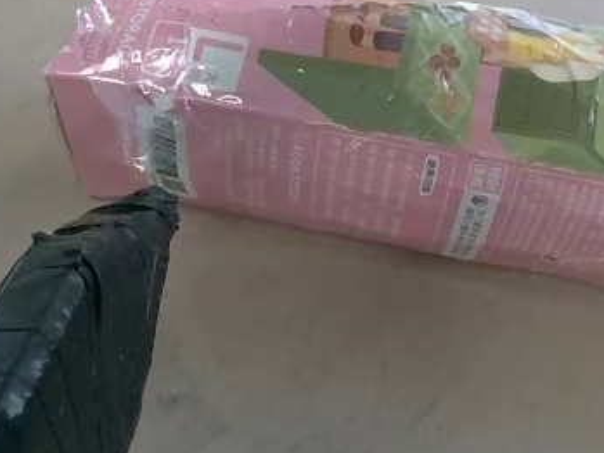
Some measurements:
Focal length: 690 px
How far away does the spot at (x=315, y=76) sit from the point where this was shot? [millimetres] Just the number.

154

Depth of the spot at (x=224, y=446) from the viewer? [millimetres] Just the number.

151

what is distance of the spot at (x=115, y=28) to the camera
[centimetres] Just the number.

16.2

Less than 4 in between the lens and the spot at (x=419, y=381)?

no

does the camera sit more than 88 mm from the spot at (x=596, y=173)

yes

